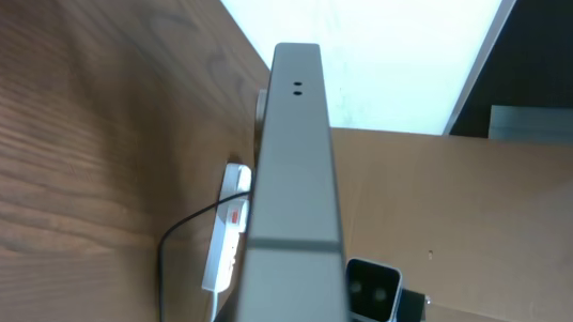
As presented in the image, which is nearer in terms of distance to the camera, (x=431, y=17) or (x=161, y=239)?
(x=161, y=239)

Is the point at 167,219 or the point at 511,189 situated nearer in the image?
the point at 167,219

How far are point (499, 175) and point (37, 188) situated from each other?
2.950ft

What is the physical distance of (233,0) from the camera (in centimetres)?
51.5

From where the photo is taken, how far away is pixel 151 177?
40.0 centimetres

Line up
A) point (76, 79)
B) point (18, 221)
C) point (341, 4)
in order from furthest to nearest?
1. point (341, 4)
2. point (76, 79)
3. point (18, 221)

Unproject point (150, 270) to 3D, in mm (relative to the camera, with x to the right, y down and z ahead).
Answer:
(-167, 134, 416)

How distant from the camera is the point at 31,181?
0.265 meters

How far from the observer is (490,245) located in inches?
31.52

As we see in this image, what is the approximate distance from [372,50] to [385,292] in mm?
463

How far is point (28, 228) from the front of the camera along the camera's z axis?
0.873ft

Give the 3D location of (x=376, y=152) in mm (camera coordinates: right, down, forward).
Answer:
(241, -22, 940)

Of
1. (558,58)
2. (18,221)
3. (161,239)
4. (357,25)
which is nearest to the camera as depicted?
(18,221)

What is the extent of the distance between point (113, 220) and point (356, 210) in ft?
2.200

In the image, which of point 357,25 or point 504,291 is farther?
point 504,291

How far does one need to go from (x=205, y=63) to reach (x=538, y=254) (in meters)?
0.800

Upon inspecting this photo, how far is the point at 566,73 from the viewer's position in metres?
0.666

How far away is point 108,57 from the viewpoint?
12.71 inches

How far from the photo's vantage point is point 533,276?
2.498ft

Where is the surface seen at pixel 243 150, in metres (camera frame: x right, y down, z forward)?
(-0.079, -0.019, 0.633)

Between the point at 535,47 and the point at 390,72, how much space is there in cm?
23.2

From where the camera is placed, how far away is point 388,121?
0.896m

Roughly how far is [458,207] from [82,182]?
80.4 cm
